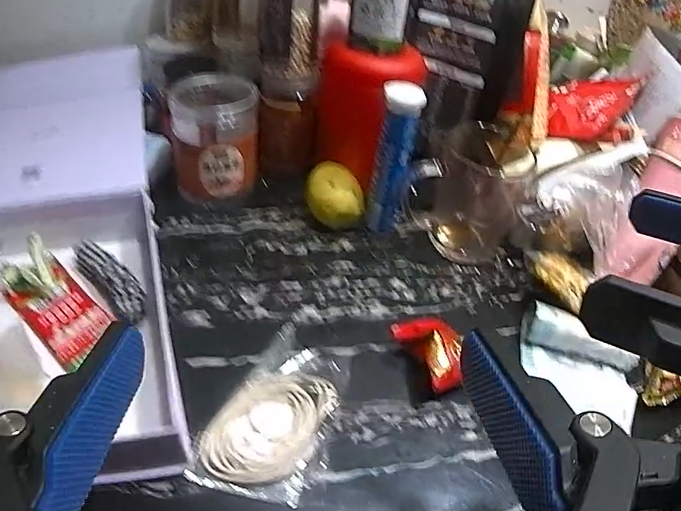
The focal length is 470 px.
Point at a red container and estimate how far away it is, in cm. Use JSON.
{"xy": [365, 96], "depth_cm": 41.3}
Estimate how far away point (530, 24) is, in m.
0.394
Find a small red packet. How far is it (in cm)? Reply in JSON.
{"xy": [432, 347], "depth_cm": 31.1}
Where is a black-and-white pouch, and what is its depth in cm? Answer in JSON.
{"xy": [109, 280], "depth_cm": 33.5}
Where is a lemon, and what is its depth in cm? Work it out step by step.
Position in the image: (334, 195)
Opposite edges: (320, 163), (346, 228)
Size in the image = sqrt((346 - 320)**2 + (228 - 163)**2) = 70 px
Actual size ~ 6.6 cm
Distance = focal length * actual size / size in the image = 470 * 6.6 / 70 = 44.3 cm
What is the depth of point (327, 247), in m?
0.432
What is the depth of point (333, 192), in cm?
42.4
